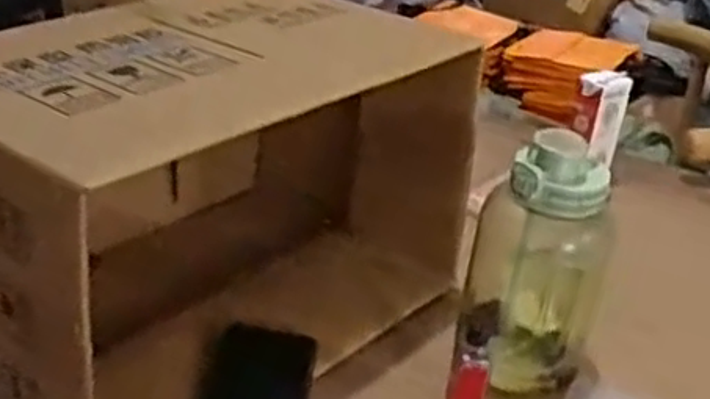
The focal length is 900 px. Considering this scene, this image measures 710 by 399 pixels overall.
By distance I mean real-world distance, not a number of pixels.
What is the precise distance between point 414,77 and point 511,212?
0.135m

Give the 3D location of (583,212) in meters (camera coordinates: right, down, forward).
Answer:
(0.179, 0.010, 0.701)

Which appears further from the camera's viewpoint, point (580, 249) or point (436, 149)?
point (436, 149)

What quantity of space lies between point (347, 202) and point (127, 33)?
22.7 cm

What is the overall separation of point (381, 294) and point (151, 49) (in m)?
0.298

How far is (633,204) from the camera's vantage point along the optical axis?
3.492 feet

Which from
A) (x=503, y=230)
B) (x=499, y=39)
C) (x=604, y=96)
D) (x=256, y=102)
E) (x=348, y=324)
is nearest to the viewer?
(x=256, y=102)

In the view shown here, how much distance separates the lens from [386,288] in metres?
0.821

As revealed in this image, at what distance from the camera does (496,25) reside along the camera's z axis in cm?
264.4

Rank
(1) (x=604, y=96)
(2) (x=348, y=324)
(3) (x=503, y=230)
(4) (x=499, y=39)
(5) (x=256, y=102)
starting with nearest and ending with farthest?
1. (5) (x=256, y=102)
2. (3) (x=503, y=230)
3. (2) (x=348, y=324)
4. (1) (x=604, y=96)
5. (4) (x=499, y=39)

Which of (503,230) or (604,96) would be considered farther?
(604,96)

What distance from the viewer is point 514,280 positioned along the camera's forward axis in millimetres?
745

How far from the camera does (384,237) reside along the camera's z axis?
796 mm

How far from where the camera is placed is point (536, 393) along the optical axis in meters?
0.754

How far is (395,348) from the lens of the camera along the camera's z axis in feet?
2.646

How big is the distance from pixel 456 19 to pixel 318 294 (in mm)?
1979

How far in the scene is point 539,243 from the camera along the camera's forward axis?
727 mm

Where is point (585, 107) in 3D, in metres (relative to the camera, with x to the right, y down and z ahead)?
(0.277, -0.111, 1.078)

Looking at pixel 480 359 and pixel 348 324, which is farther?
pixel 348 324

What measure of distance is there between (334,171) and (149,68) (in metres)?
0.165

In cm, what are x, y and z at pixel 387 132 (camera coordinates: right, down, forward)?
(2.7, -5.6, 74.4)

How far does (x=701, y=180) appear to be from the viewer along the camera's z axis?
1.187 metres

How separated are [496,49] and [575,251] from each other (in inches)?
76.37
